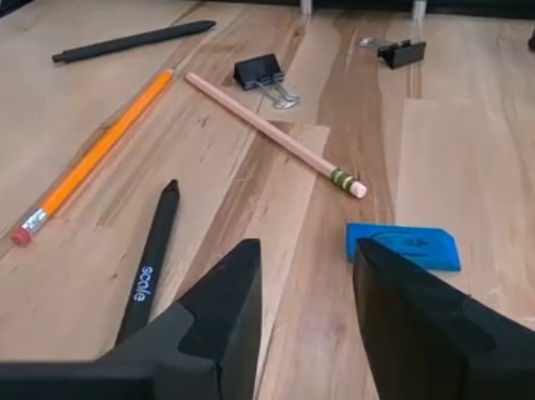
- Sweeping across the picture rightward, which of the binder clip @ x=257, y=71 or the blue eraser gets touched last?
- The blue eraser.
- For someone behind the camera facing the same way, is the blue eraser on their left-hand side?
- No.
